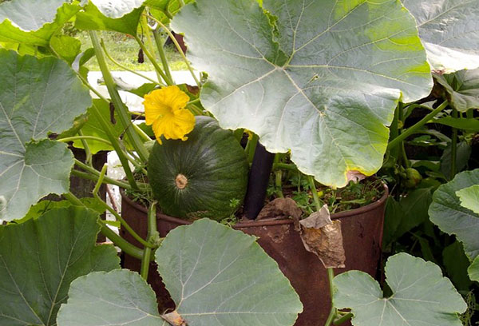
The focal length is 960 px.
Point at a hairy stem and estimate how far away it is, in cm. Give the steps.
Location: (416, 126)
Edges: (387, 148), (448, 102)
Apparent size = √((448 - 387)² + (148 - 102)²) = 76 px
Real size ≈ 18.0 cm
Depth = focal length · real size / apparent size = 960 · 18.0 / 76 = 227.4 cm
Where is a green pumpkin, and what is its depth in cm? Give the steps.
Location: (199, 172)
Edges: (156, 198), (241, 147)
Apparent size = √((241 - 156)² + (198 - 147)²) = 99 px
Real size ≈ 21.5 cm
Depth = focal length · real size / apparent size = 960 · 21.5 / 99 = 208.5 cm
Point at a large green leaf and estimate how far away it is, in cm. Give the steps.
Location: (224, 278)
Edges: (160, 246), (298, 313)
Apparent size = √((298 - 160)² + (313 - 246)²) = 153 px
Real size ≈ 28.6 cm
Depth = focal length · real size / apparent size = 960 · 28.6 / 153 = 179.5 cm
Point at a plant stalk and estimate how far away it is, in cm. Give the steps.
Location: (117, 99)
Edges: (90, 30), (144, 161)
Apparent size = √((144 - 90)² + (161 - 30)²) = 142 px
Real size ≈ 32.5 cm
Depth = focal length · real size / apparent size = 960 · 32.5 / 142 = 219.7 cm
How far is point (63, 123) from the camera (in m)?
1.914
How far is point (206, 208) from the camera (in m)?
2.070
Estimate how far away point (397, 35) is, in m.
1.876
